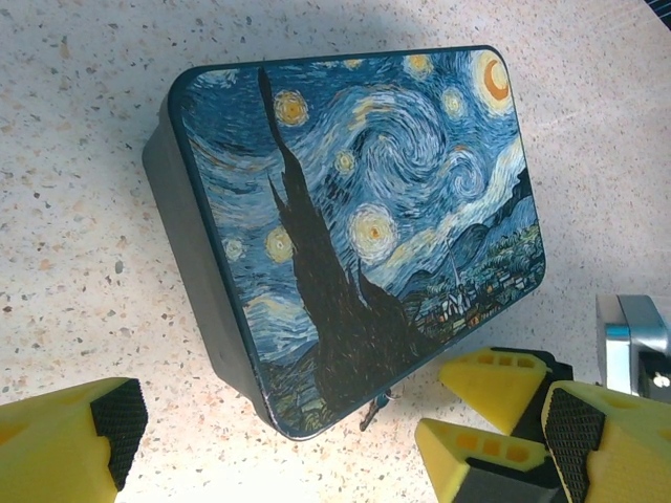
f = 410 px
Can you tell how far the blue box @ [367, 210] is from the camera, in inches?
Roughly 6.2 in
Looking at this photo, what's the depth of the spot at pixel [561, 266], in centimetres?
Roughly 37.2 cm
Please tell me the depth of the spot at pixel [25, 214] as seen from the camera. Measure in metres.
Roughly 0.159 m
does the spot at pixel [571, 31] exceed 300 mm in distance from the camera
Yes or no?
Yes
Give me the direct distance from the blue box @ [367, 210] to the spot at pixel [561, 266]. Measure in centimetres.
Roughly 29.1 cm
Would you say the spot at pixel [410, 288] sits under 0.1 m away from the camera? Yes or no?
No
